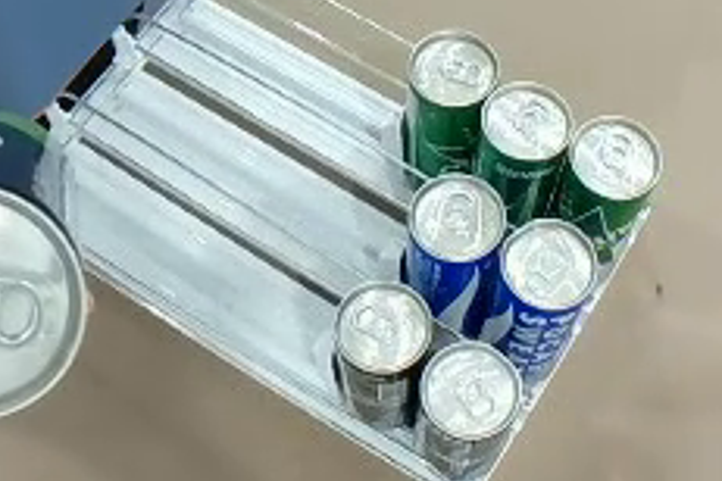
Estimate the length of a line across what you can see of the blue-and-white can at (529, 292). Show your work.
True size: about 4.7 cm
Edges: (497, 277), (578, 317)
Size in the image = sqrt((578 - 497)^2 + (317 - 277)^2) = 90 px
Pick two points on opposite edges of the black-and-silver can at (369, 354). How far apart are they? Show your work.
True size: about 4.7 cm
Edges: (335, 354), (426, 354)
Size in the image = 426 - 335 = 91 px
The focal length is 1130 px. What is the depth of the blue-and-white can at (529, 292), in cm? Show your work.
Distance from the camera = focal length * true size / size in the image = 1130 * 4.7 / 90 = 59.0 cm
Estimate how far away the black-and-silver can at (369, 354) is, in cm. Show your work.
Distance from the camera = focal length * true size / size in the image = 1130 * 4.7 / 91 = 58.4 cm
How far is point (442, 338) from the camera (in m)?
0.622
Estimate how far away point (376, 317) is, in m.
0.586
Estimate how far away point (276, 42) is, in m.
0.800
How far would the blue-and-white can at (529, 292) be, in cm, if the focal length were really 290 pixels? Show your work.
Distance from the camera = focal length * true size / size in the image = 290 * 4.7 / 90 = 15.1 cm
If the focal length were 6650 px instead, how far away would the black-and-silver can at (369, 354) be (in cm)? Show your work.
Distance from the camera = focal length * true size / size in the image = 6650 * 4.7 / 91 = 343.5 cm
